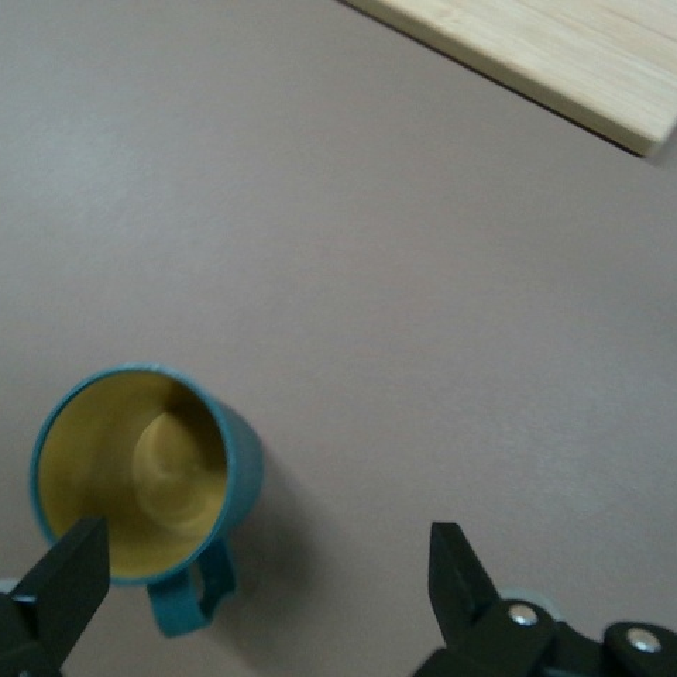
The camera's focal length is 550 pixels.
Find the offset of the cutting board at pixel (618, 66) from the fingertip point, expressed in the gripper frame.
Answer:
Approximately 195 millimeters to the right, 211 millimeters up and 174 millimeters forward.
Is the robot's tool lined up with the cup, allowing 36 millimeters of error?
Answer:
no
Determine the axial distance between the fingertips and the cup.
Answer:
Around 141 millimeters forward.
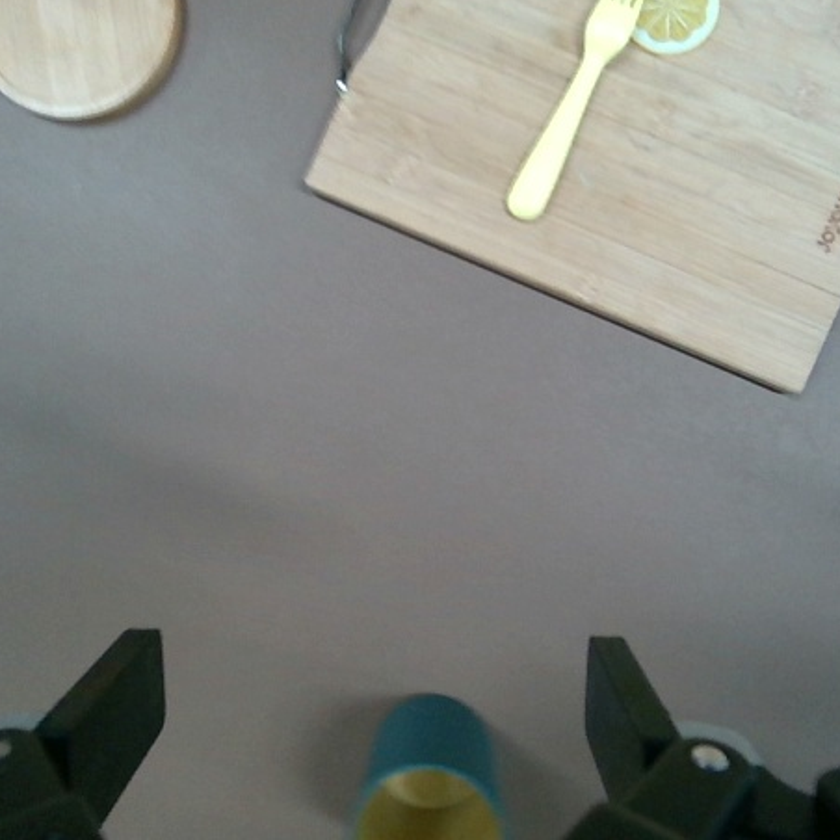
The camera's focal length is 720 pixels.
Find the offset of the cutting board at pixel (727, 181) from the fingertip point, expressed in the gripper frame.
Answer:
Approximately 194 millimeters to the right, 171 millimeters up and 284 millimeters forward.
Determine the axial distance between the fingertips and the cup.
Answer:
Around 277 millimeters forward.
